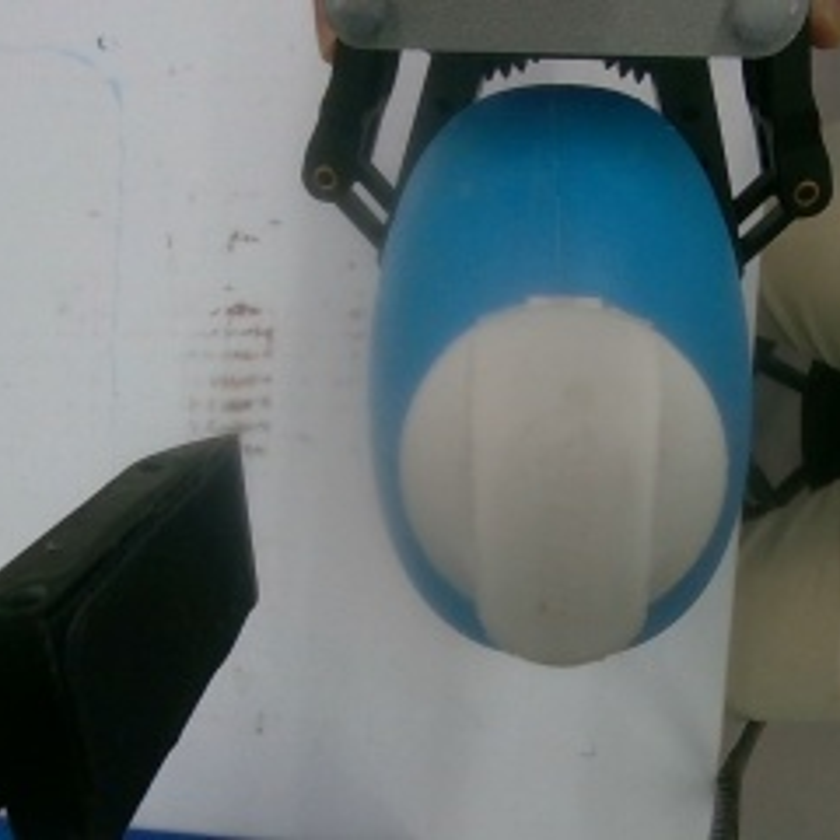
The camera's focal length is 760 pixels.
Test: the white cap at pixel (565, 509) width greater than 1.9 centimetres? Yes.
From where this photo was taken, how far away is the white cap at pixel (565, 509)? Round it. 8 centimetres.
